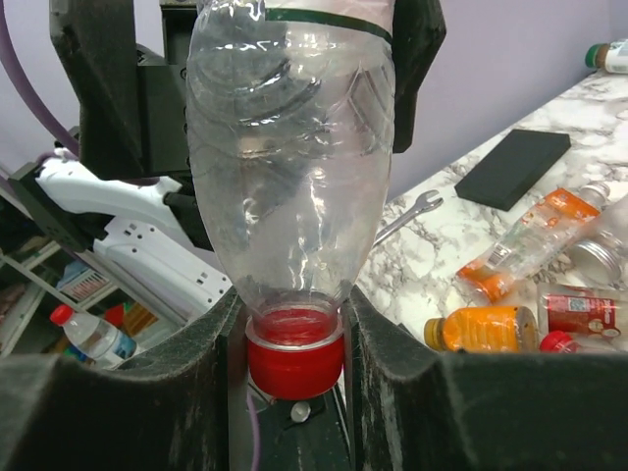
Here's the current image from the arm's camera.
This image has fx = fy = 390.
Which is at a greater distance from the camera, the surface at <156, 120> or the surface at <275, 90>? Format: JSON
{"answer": "surface at <156, 120>"}
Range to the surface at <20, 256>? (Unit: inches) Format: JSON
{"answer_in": 83.2}
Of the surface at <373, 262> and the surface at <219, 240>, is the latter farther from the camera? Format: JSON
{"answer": false}
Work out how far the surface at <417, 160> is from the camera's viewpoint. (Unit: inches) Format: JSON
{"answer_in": 30.4}
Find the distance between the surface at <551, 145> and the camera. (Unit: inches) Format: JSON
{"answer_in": 23.4}
